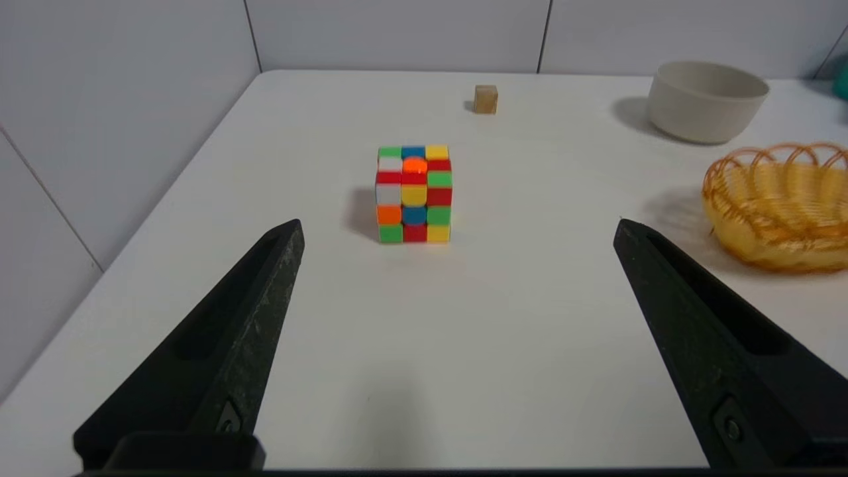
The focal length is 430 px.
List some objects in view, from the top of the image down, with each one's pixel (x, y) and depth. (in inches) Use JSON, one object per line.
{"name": "small wooden block", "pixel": [485, 100], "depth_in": 19.8}
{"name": "white bowl", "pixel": [697, 102], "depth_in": 17.1}
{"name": "green object", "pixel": [437, 179], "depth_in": 12.1}
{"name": "colorful rubik's cube", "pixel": [414, 184], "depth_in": 11.9}
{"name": "yellow wicker basket", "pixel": [782, 207], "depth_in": 14.0}
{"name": "green object", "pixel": [436, 215], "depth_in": 12.6}
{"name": "green object", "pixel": [388, 234], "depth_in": 13.0}

